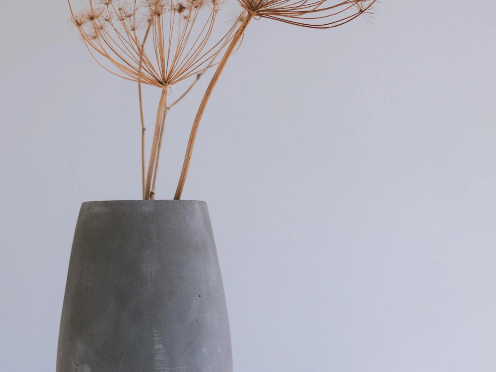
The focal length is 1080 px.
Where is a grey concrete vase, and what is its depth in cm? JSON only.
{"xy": [143, 326], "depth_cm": 73.0}
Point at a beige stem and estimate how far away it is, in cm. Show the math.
Location: (205, 104)
Endpoints: (173, 197), (247, 12)
Span in the image = sqrt((247 - 173)^2 + (197 - 12)^2) = 199 px
True span ≈ 14.1 cm
Depth = focal length * true span / span in the image = 1080 * 14.1 / 199 = 76.5 cm
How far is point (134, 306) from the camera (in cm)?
73.2
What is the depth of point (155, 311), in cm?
73.2
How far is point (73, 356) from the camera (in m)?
0.742
